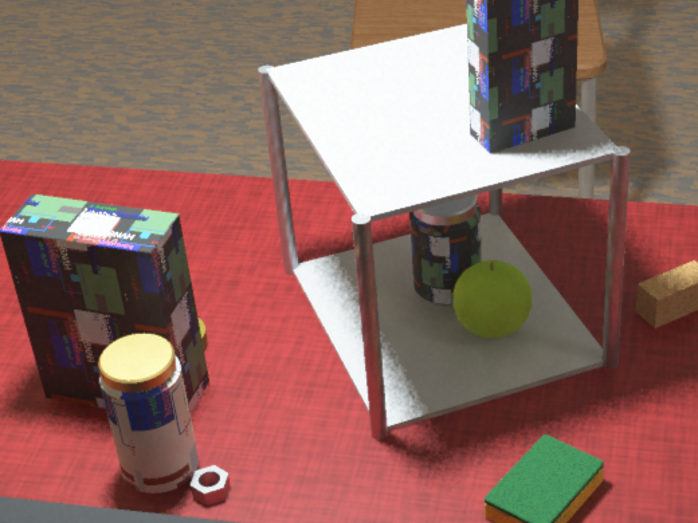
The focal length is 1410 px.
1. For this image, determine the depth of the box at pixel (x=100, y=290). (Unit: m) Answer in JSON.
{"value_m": 1.35}
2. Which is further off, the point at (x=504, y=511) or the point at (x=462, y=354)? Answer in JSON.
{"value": "point at (x=462, y=354)"}
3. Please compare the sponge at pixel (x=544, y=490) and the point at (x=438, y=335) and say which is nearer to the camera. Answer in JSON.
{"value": "sponge at pixel (x=544, y=490)"}
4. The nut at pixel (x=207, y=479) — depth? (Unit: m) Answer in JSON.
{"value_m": 1.35}
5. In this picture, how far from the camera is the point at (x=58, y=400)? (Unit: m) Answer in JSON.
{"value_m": 1.46}
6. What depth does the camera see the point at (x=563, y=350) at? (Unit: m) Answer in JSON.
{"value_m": 1.45}
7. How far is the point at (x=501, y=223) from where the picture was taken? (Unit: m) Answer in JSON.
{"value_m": 1.64}
